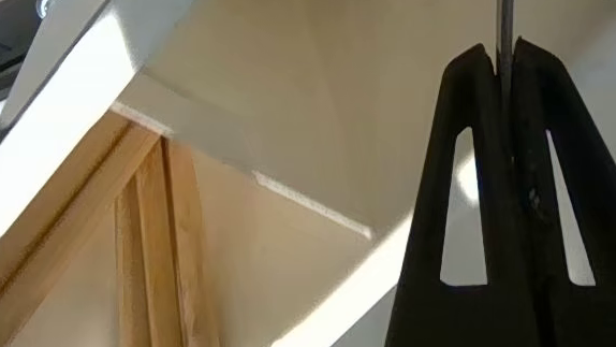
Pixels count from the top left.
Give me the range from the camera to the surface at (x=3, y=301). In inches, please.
I'd estimate 6.2in.

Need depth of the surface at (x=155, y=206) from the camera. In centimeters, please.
I'd say 19.0cm.

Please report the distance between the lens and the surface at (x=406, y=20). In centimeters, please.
It's 18.1cm away.

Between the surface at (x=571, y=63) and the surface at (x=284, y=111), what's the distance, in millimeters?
It's about 65mm.

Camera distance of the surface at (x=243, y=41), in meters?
I'd say 0.175m.

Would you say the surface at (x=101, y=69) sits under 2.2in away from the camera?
No.

